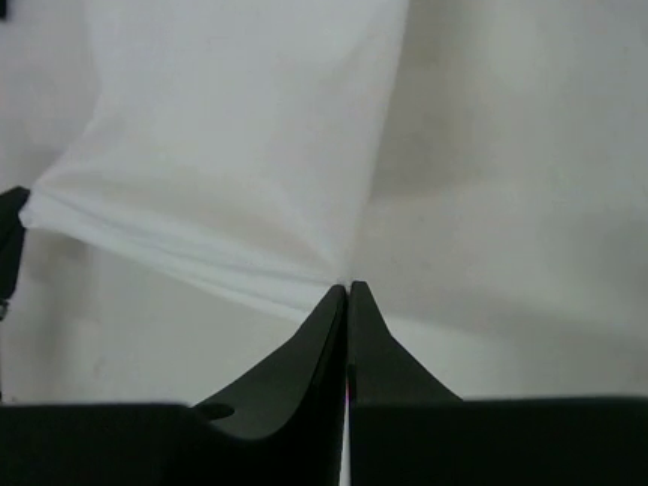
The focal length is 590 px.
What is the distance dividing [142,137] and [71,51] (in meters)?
0.17

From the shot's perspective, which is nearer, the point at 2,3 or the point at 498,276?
the point at 498,276

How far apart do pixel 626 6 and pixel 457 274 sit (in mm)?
112

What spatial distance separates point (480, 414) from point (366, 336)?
76 millimetres

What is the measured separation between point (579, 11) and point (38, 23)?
0.51 meters

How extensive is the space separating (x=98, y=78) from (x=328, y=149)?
0.27 meters

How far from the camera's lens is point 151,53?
1.263ft

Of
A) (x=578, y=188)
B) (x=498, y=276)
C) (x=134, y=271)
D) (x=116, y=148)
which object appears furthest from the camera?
(x=134, y=271)

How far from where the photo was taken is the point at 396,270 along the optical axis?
25.6cm

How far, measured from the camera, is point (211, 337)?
37.2 cm

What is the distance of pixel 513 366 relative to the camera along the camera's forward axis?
8.60 inches

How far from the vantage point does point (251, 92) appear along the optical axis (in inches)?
12.13

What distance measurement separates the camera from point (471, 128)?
0.726 feet

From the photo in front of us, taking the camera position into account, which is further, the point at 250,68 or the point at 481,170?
the point at 250,68

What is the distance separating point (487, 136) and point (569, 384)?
9.4cm

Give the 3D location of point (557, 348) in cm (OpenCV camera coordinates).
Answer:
(8.2, 3.7, 20.5)

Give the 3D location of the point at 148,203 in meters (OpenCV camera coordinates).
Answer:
(-0.102, -0.023, 0.351)

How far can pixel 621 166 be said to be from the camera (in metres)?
0.18

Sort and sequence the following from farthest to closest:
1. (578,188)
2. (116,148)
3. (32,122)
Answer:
(32,122)
(116,148)
(578,188)

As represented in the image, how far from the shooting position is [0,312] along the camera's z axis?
0.45m

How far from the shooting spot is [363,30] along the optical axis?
0.25 m

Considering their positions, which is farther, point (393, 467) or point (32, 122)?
point (32, 122)

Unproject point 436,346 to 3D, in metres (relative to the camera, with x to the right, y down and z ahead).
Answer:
(0.047, 0.043, 0.244)
